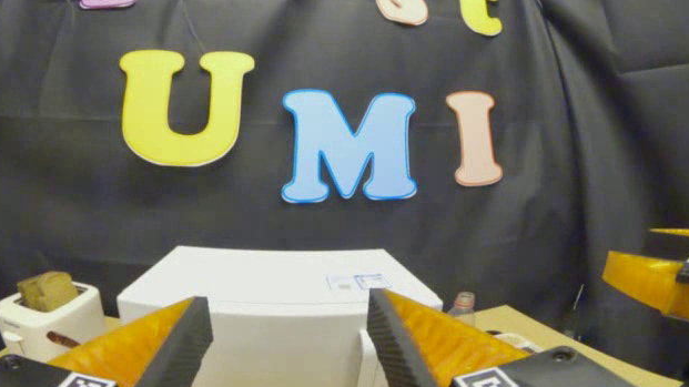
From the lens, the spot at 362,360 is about 18 inches away.
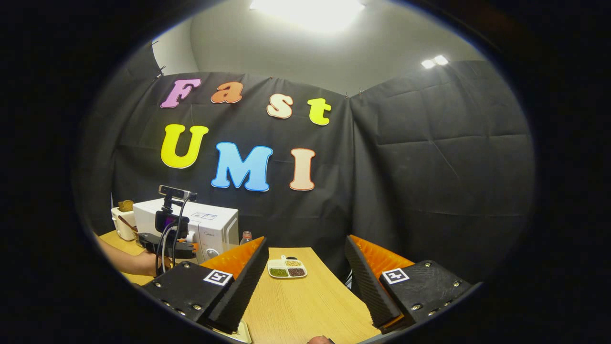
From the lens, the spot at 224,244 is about 15 inches away.
